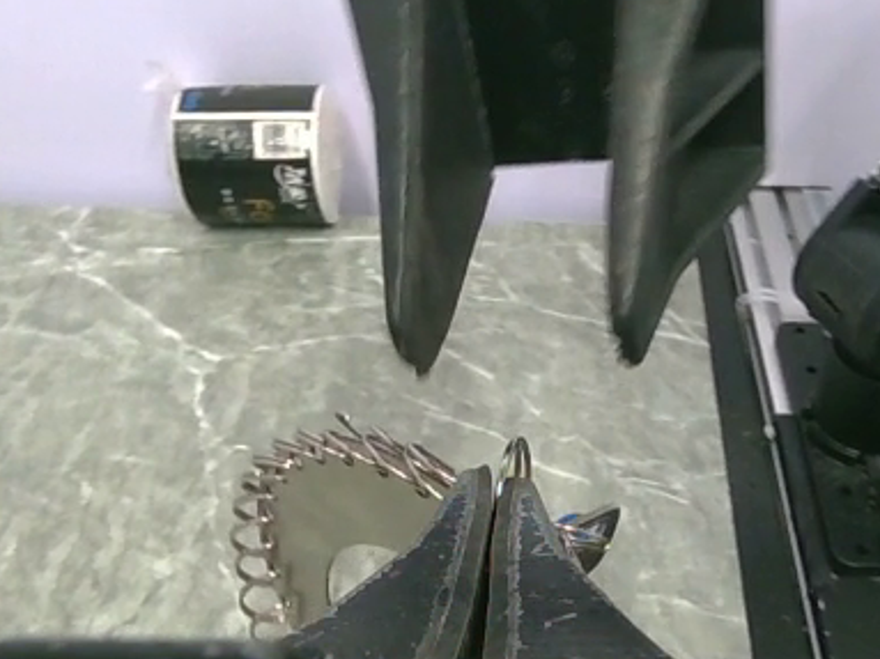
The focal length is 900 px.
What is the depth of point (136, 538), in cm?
46.9
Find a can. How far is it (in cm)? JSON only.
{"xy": [256, 150], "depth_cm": 63.3}
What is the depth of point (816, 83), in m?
0.692
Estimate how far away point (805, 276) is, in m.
0.455
